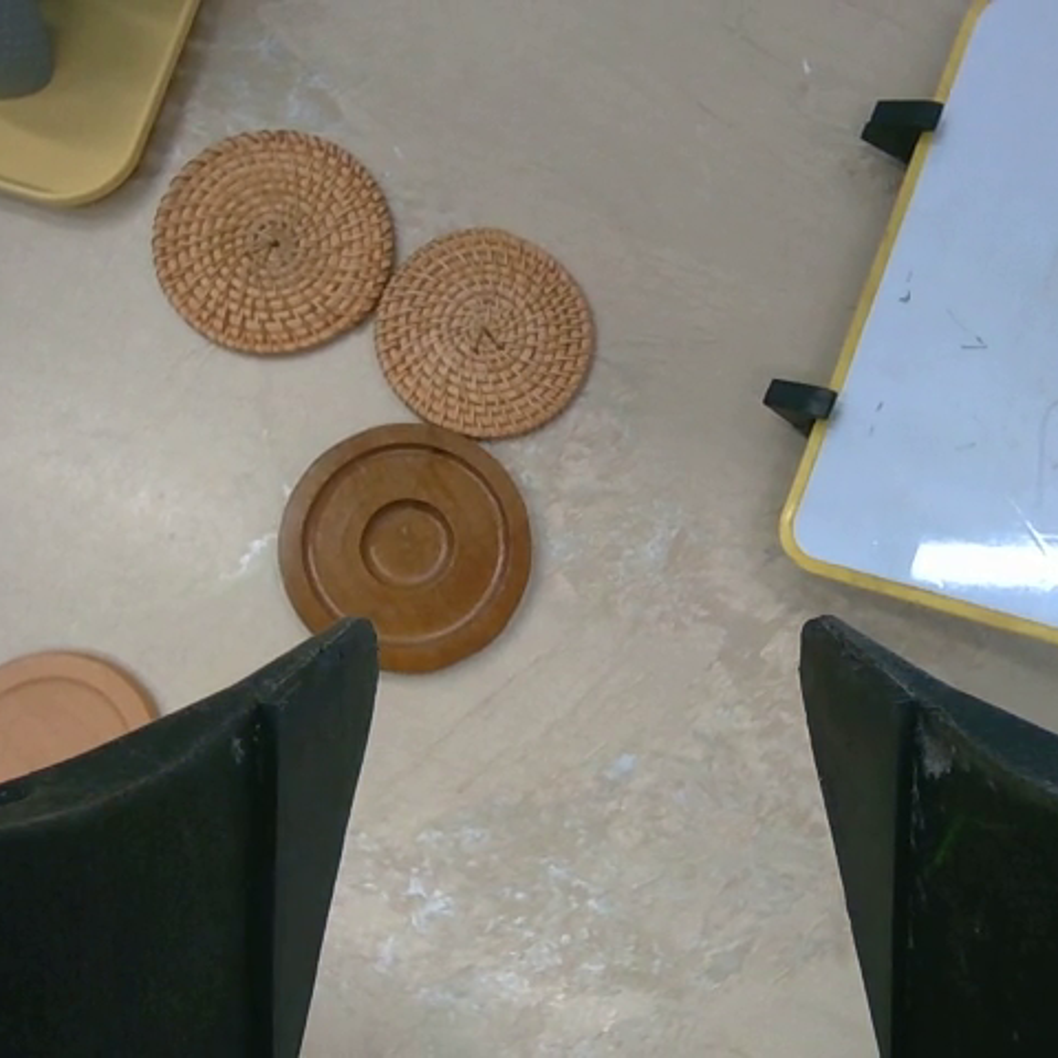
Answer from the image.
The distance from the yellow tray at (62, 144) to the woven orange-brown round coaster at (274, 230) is 0.105 m.
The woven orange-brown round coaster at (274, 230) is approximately 0.108 m in width.
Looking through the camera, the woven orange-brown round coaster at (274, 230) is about 0.394 m away.
